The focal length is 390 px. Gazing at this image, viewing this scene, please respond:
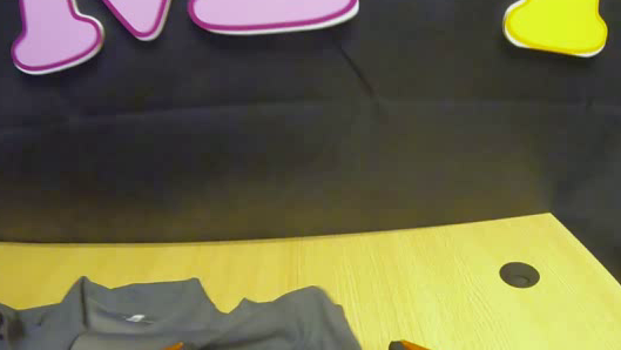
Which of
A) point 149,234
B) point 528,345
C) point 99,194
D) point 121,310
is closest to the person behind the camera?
point 528,345

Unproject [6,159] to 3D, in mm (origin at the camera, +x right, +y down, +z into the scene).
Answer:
(-403, -30, 383)

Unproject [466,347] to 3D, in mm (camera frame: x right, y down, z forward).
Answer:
(158, 190, 315)

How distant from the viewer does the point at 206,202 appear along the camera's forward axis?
1.518 feet

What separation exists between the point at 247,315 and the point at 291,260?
4.76 inches

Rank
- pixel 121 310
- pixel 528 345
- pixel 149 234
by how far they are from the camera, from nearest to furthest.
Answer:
pixel 528 345, pixel 121 310, pixel 149 234

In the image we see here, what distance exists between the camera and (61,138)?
1.221 feet

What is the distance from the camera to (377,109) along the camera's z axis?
389 mm

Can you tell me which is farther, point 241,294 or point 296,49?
point 241,294

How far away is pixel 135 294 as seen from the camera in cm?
40.6

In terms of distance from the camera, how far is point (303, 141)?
409mm

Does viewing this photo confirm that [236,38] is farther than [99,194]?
No

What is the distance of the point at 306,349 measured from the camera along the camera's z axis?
0.32 metres

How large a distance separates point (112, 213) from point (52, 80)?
22.7 centimetres

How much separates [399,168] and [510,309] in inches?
9.04

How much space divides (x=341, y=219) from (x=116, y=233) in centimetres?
32.5

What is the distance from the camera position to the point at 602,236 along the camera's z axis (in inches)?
19.41

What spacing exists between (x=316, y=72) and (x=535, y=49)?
0.25m

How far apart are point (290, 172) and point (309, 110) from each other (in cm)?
9.1

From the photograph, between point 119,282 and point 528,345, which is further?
point 119,282

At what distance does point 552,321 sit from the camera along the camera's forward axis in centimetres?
32.1

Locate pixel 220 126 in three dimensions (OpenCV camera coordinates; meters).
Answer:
(-0.095, -0.059, 0.387)

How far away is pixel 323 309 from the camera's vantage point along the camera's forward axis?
382 mm
